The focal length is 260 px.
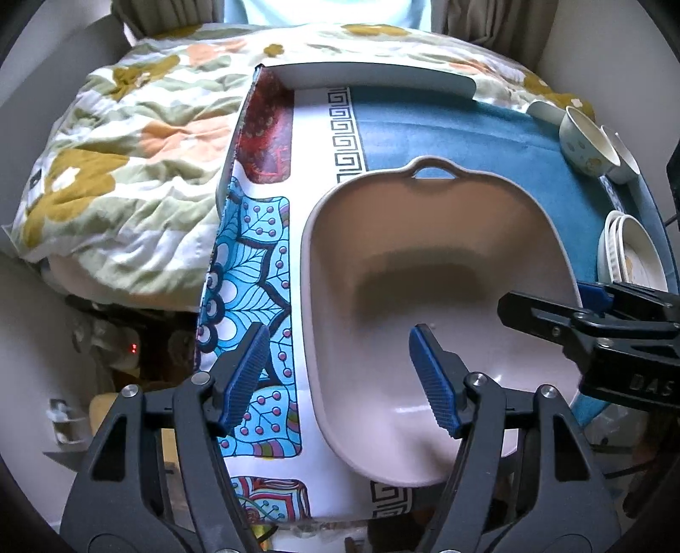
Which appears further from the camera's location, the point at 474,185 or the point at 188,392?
the point at 474,185

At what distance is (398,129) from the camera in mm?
235

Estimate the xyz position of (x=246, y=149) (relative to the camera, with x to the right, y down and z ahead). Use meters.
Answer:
(-0.075, -0.088, 0.186)

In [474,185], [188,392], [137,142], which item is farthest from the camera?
[137,142]

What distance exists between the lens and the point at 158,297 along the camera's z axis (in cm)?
36.1

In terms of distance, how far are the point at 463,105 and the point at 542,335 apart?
290 mm

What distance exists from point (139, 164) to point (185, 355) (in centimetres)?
58.7

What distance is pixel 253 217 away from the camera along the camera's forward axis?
18.8cm

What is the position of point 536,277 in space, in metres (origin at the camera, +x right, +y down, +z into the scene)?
(0.124, 0.011, 0.132)

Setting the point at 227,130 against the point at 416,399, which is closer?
the point at 416,399

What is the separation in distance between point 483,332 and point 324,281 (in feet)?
0.371

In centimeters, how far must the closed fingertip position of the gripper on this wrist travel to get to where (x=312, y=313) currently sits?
3.2

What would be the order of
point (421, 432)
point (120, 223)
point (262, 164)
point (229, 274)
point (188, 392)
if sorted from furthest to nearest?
point (120, 223) > point (262, 164) > point (229, 274) > point (421, 432) > point (188, 392)

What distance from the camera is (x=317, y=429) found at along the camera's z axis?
0.132 meters

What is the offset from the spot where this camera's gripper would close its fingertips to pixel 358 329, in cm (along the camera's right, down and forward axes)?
(1.1, 0.6, 2.1)

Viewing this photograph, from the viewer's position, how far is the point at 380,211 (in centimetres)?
14.6

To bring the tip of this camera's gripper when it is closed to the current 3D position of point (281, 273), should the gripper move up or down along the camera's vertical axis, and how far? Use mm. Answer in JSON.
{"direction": "up", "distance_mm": 26}

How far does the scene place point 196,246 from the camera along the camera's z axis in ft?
1.220

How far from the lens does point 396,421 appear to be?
0.125 meters

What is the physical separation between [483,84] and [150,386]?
141.0cm

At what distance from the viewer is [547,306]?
0.097 metres

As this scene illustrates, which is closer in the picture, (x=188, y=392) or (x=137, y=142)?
(x=188, y=392)

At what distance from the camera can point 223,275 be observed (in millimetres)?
157

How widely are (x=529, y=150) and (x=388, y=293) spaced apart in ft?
0.889

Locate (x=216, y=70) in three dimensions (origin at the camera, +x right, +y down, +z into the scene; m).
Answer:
(-0.386, -0.588, 0.588)

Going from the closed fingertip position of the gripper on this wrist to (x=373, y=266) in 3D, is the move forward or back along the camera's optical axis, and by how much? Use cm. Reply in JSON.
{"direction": "forward", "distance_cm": 3.3}

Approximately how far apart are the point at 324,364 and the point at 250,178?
0.159m
